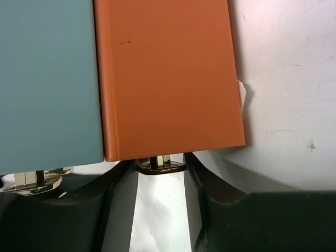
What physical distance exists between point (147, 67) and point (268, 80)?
0.190 ft

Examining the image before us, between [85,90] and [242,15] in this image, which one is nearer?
[85,90]

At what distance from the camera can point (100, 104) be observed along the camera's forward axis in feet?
0.29

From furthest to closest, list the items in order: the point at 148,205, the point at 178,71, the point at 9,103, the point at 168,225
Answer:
1. the point at 148,205
2. the point at 168,225
3. the point at 178,71
4. the point at 9,103

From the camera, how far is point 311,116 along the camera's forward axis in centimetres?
8.0

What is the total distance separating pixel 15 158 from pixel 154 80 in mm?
62

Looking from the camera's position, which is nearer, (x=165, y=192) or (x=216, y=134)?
(x=216, y=134)

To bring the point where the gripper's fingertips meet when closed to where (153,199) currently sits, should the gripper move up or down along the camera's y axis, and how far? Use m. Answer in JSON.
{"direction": "down", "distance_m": 0.091}

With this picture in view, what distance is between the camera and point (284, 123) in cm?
9.2

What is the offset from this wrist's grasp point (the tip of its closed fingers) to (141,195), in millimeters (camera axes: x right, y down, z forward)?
(-48, 112, 251)

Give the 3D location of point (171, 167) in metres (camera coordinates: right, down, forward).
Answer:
(0.001, 0.023, 0.122)

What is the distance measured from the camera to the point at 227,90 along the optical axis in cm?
10.8

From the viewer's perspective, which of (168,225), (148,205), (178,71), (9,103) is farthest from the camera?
(148,205)

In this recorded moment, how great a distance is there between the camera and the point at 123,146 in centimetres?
8.8

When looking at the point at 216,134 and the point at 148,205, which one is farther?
the point at 148,205

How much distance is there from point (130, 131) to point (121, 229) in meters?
0.04

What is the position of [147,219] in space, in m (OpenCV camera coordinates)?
(-0.038, 0.162, 0.364)

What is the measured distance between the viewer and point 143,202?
384mm

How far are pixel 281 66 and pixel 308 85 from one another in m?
0.02

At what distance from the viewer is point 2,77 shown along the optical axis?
0.245ft

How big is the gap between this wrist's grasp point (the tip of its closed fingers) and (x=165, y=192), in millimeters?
127

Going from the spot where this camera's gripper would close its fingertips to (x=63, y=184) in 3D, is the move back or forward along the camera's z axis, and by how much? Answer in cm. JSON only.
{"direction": "forward", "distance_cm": 14.7}

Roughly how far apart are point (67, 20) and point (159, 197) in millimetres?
246

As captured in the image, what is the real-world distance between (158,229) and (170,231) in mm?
60

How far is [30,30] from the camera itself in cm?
7.9

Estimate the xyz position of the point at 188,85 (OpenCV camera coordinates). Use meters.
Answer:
(0.009, -0.020, 0.100)

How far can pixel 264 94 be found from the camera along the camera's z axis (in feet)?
0.34
